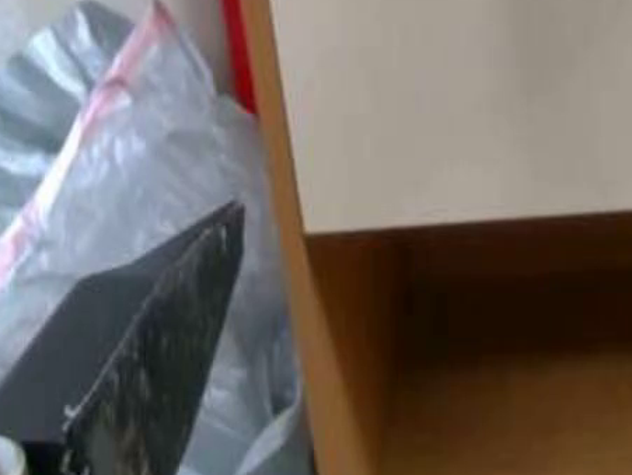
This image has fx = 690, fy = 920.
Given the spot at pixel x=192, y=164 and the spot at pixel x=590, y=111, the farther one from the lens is the spot at pixel x=192, y=164.
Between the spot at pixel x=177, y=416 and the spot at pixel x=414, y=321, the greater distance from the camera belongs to the spot at pixel x=414, y=321.
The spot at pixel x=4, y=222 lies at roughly 67.7 cm from the camera.
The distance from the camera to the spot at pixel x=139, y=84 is 50.3 cm.
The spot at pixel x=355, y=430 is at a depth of 44.2 cm.
